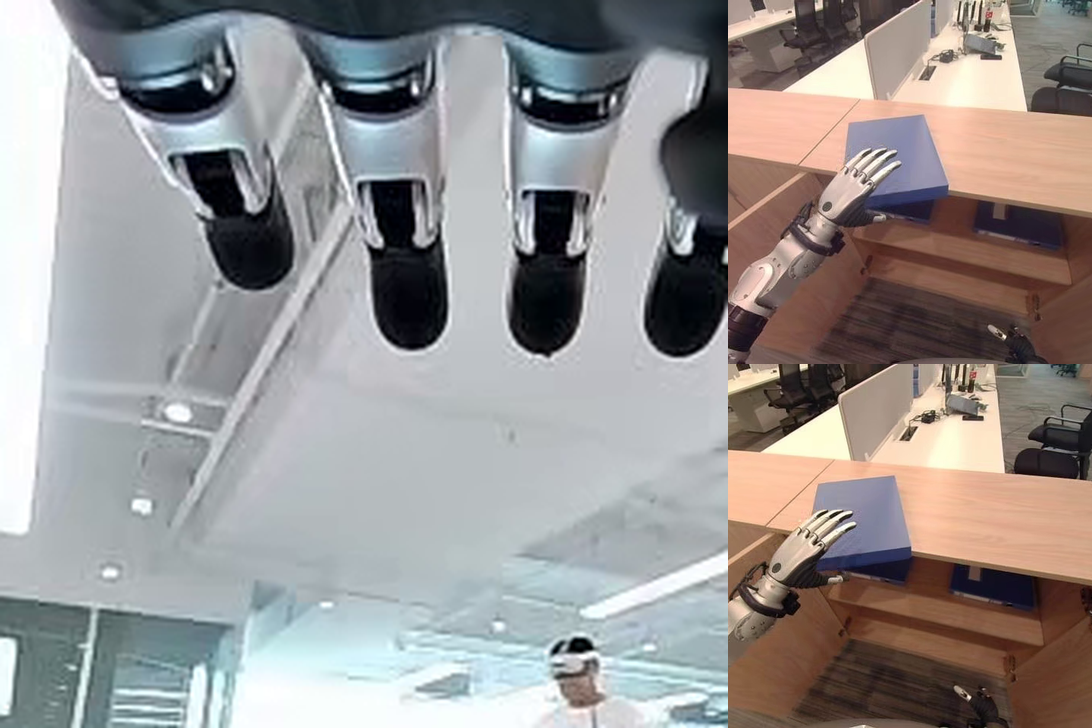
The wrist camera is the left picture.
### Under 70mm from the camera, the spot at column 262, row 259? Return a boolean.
False

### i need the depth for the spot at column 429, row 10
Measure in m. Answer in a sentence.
Looking through the camera, the spot at column 429, row 10 is about 0.089m away.

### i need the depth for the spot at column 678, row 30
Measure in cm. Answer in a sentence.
From where the picture was taken, the spot at column 678, row 30 is about 6.5cm away.

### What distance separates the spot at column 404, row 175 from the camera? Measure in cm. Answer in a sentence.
From the lens, the spot at column 404, row 175 is about 16.6cm away.

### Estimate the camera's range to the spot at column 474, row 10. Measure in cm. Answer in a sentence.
Along the camera's viewing axis, the spot at column 474, row 10 is 8.9cm out.

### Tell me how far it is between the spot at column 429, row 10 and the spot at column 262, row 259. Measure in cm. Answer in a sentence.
As the crow flies, the spot at column 429, row 10 to the spot at column 262, row 259 is 9.2cm.

